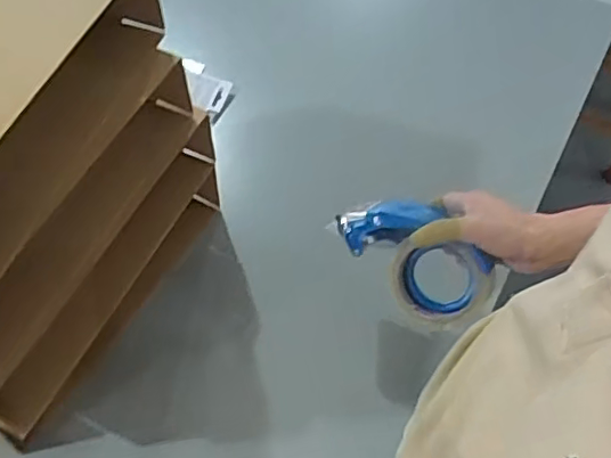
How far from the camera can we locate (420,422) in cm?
49.3

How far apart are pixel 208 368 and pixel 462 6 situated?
802 mm

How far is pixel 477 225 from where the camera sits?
1.893 feet

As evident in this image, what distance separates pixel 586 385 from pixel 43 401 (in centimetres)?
47.4

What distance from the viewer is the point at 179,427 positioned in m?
0.645

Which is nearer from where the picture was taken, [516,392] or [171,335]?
[516,392]

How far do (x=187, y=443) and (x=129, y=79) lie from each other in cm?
35.3

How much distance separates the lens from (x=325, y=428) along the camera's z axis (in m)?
0.648

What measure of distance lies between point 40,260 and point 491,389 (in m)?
0.349

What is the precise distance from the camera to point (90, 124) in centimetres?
53.6

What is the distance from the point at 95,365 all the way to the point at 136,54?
32.6 centimetres

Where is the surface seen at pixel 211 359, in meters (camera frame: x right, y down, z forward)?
(-0.101, 0.140, 0.687)

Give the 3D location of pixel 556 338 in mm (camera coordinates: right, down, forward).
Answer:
(127, 55, 323)

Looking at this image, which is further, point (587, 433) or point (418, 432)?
point (418, 432)

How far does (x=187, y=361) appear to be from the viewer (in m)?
0.683

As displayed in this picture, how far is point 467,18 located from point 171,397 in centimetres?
83.7

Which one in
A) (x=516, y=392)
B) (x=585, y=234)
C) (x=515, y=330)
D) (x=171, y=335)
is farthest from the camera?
(x=171, y=335)

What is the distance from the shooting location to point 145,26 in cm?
59.0

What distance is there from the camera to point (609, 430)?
0.829 feet

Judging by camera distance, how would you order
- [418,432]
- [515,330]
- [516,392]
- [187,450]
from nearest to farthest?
[516,392]
[515,330]
[418,432]
[187,450]

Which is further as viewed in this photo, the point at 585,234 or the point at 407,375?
the point at 407,375

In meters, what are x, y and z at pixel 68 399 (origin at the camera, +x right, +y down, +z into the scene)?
(-0.242, 0.174, 0.656)

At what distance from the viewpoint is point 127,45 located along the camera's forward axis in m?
0.580
